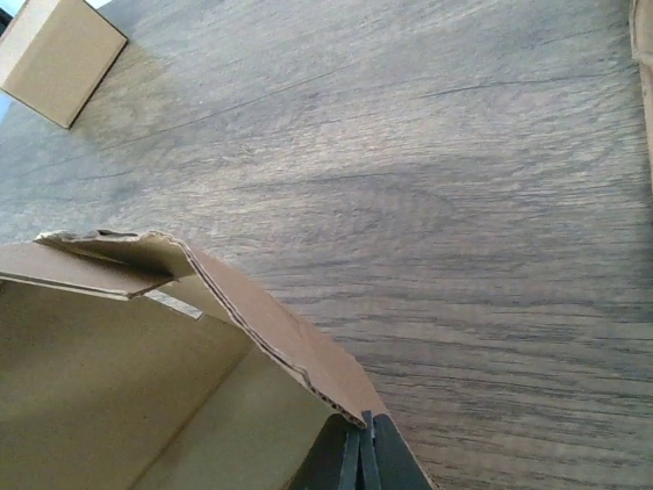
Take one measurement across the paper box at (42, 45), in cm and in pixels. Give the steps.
Actual size ≈ 10.8 cm
Endpoints: (11, 24), (98, 83)
Size in pixels = √((98 - 11)² + (83 - 24)²) = 105 px
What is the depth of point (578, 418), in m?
0.148
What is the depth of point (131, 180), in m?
0.350
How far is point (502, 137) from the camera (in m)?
0.200
